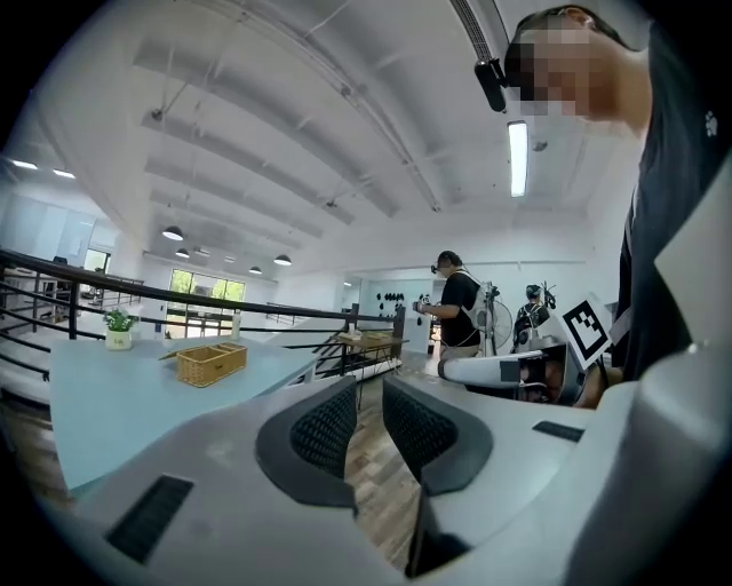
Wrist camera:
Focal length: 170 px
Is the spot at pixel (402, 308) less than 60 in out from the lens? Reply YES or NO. NO
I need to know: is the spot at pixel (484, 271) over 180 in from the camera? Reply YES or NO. NO
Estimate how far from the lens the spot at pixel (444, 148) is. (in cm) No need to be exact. 205 cm
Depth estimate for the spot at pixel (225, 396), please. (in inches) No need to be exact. 15 in
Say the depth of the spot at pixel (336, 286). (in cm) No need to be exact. 530 cm
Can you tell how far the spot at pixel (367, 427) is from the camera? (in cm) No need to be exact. 139 cm
